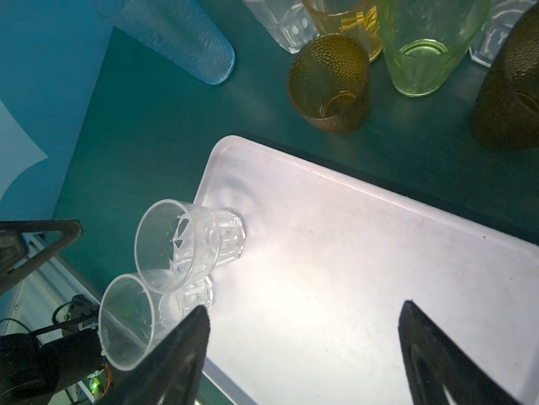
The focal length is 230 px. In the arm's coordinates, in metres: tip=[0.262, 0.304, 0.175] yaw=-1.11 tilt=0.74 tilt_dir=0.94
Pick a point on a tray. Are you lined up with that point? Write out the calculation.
Tray: at (347, 249)
Going straight down, the gripper lands at: (353, 263)
Gap right in the image: about -0.005 m
Gap up in the image: about 0.013 m
Image right, in the arm's axes = (cos(yaw), sin(yaw)) = (cos(-1.11), sin(-1.11)) = (0.445, -0.896)
Image up, in the arm's axes = (-sin(yaw), cos(yaw)) = (0.896, 0.445)
Move = gap right * image right + gap up * image up = -0.005 * (0.445, -0.896) + 0.013 * (0.896, 0.445) = (0.009, 0.010) m
Goal = tip + move = (0.262, 0.304) + (0.009, 0.010) = (0.271, 0.314) m
Distance to move = sqrt(0.009^2 + 0.010^2) = 0.013 m
Lined up (within 0.02 m)? 0.013 < 0.02, so yes
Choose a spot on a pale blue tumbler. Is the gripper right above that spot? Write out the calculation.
Pale blue tumbler: at (172, 26)
Going straight down, the gripper lands at: (353, 263)
Gap right in the image: about -0.166 m
Gap up in the image: about 0.234 m
Image right, in the arm's axes = (cos(yaw), sin(yaw)) = (cos(-1.11), sin(-1.11)) = (0.445, -0.896)
Image up, in the arm's axes = (-sin(yaw), cos(yaw)) = (0.896, 0.445)
Move = gap right * image right + gap up * image up = -0.166 * (0.445, -0.896) + 0.234 * (0.896, 0.445) = (0.136, 0.253) m
Goal = tip + move = (0.262, 0.304) + (0.136, 0.253) = (0.398, 0.557) m
Distance to move = sqrt(0.136^2 + 0.253^2) = 0.287 m
Lined up (within 0.02 m)? 0.287 >= 0.02, so no
